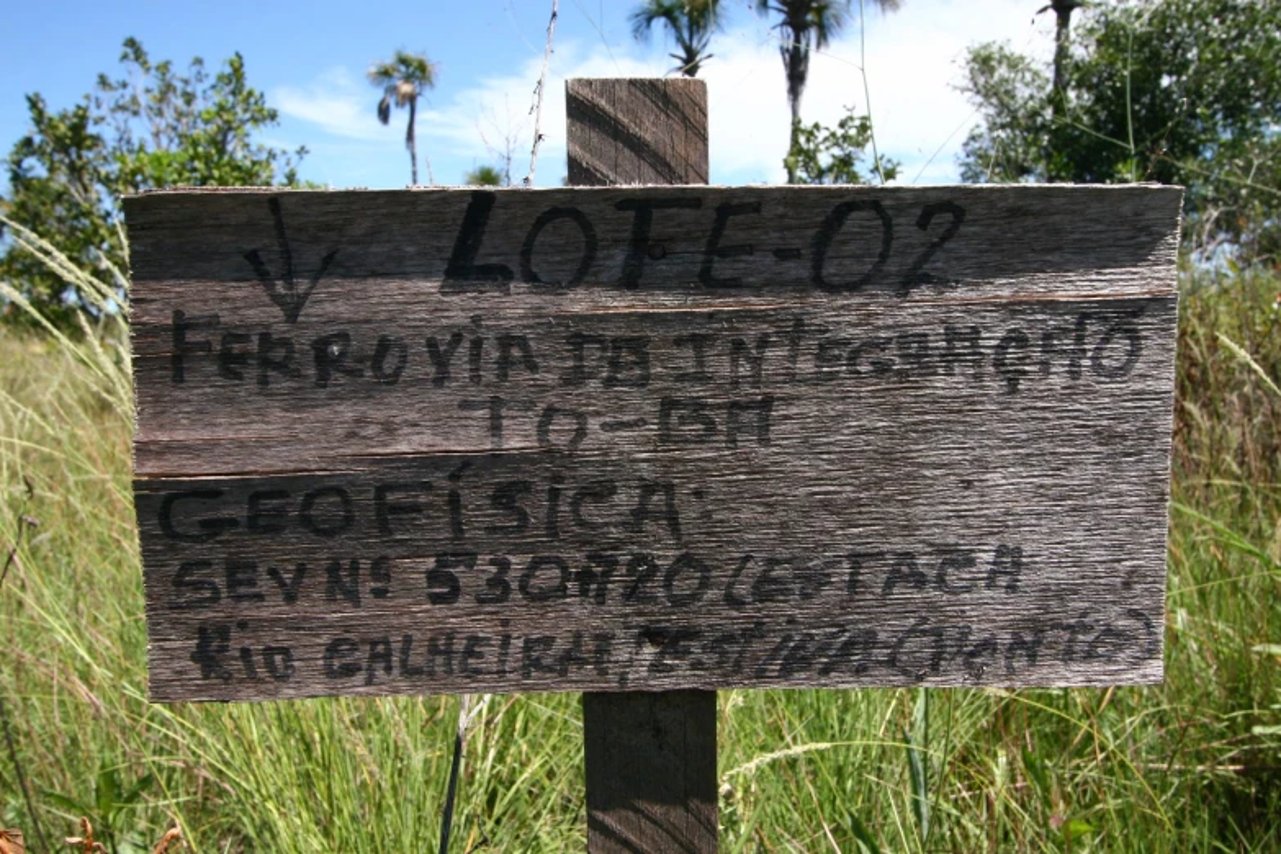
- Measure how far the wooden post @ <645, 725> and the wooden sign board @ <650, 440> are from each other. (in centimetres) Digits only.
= 19.4
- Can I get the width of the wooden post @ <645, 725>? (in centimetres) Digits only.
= 7.6
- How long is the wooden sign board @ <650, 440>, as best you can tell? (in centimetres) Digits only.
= 56.7
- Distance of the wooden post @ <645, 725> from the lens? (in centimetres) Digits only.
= 87.6
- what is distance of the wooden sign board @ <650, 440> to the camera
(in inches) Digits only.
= 31.2
